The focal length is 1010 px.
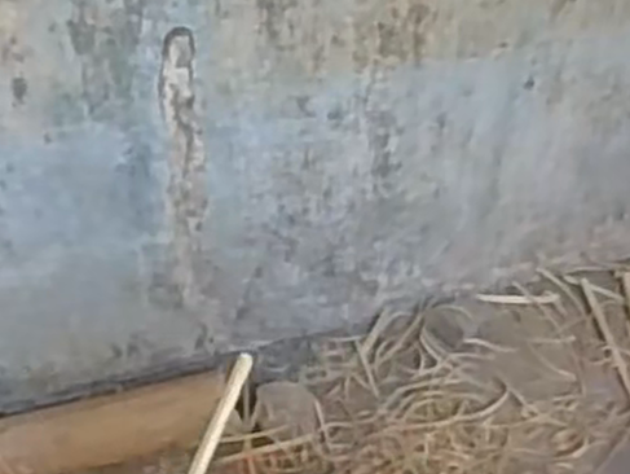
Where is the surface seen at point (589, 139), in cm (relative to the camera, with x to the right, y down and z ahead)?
(25.6, -9.2, 92.2)

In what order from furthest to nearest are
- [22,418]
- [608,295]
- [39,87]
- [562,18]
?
[608,295], [22,418], [562,18], [39,87]

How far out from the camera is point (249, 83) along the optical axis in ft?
2.52

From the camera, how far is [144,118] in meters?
0.77

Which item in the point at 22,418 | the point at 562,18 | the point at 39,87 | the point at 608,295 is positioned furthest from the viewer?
the point at 608,295

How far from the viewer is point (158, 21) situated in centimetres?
70.6

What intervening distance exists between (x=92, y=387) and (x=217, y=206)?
0.24 metres

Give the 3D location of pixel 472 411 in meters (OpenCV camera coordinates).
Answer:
(0.150, 0.165, 0.943)

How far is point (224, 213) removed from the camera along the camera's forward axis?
859 millimetres

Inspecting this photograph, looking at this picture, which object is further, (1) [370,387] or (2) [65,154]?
(1) [370,387]

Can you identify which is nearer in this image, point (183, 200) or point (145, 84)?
point (145, 84)

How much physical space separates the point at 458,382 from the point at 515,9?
1.219 ft

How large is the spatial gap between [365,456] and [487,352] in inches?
7.10

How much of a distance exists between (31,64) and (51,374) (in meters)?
0.35

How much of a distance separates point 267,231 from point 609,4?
0.35 meters

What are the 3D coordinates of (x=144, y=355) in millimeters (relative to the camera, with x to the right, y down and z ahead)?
(-159, 111, 965)

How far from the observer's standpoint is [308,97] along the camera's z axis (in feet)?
2.60

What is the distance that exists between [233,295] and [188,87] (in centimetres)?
25.2

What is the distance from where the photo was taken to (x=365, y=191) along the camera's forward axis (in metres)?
0.89

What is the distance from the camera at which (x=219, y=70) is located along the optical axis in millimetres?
753

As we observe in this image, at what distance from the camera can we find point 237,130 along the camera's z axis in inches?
31.36

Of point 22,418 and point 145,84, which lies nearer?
point 145,84

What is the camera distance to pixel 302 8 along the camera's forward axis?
730mm
